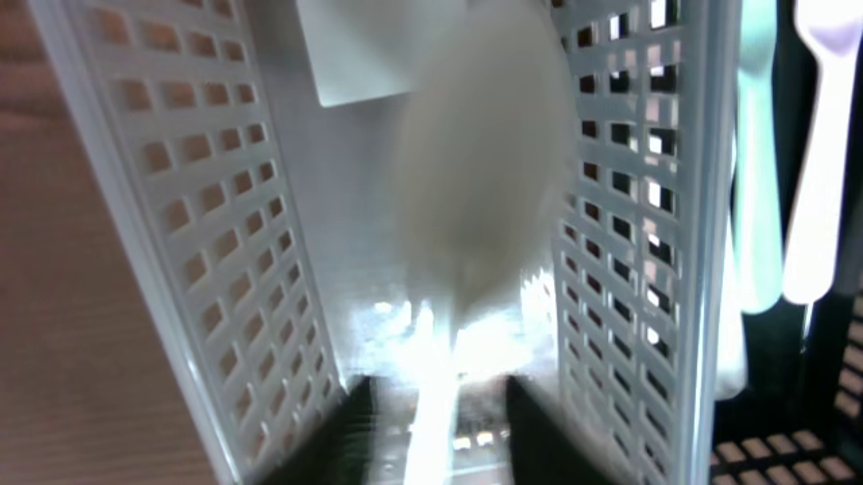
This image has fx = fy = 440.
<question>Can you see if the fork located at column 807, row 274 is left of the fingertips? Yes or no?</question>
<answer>no</answer>
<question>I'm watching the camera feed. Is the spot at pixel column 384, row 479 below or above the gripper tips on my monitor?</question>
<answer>below</answer>
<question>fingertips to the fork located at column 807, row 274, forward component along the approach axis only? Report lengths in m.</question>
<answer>0.102</answer>
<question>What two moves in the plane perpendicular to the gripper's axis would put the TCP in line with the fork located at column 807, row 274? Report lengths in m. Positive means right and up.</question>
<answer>[0.171, -0.028]</answer>
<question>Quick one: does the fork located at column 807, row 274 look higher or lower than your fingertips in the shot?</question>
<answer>higher</answer>
